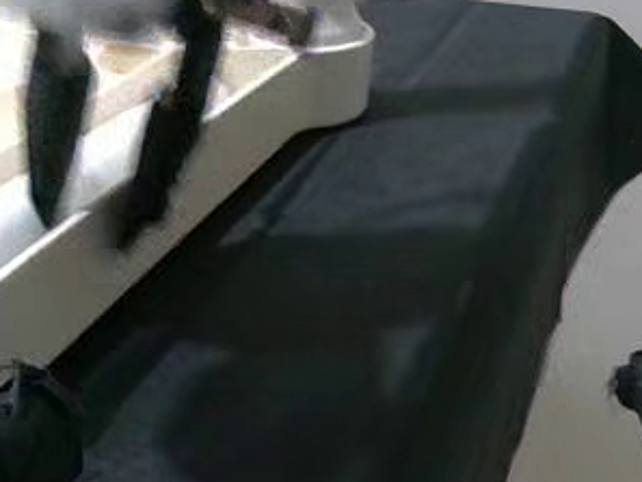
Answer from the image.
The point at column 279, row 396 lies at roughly 24.3 cm from the camera.
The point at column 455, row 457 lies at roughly 25.4 cm from the camera.
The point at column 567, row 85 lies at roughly 45.9 cm from the camera.
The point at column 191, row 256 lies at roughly 30.7 cm from the camera.
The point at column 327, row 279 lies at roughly 29.6 cm from the camera.
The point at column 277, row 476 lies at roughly 21.6 cm from the camera.
